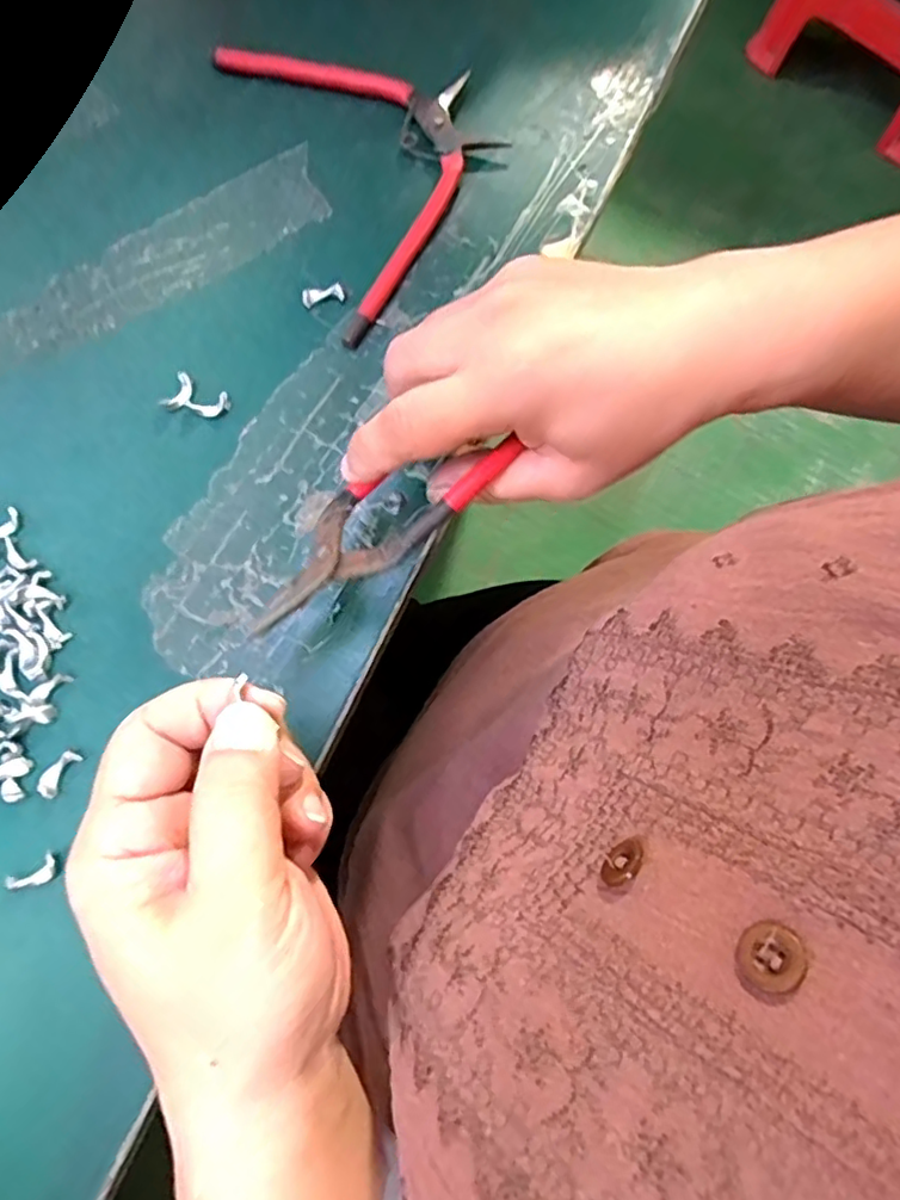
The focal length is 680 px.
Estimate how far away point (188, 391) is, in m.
0.297
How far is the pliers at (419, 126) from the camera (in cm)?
32.7
